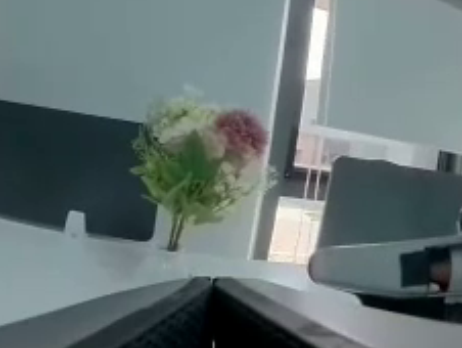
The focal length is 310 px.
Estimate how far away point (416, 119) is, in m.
0.912
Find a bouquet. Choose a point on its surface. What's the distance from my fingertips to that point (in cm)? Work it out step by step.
Where the fingertips would meet: pixel (228, 272), depth ~ 11.0 cm
Bouquet: pixel (197, 160), depth ~ 32.4 cm
Ahead = object depth - fingertip depth = 32.4 - 11.0 = 21.4 cm
Right of the fingertips ~ -1.9 cm
Down from the fingertips ~ -2.2 cm
Total distance = sqrt(ahead**2 + right**2 + down**2) = sqrt(21.4**2 + (-1.9)**2 + (-2.2)**2) = 21.6 cm
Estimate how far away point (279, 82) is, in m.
0.825
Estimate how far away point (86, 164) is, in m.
0.578
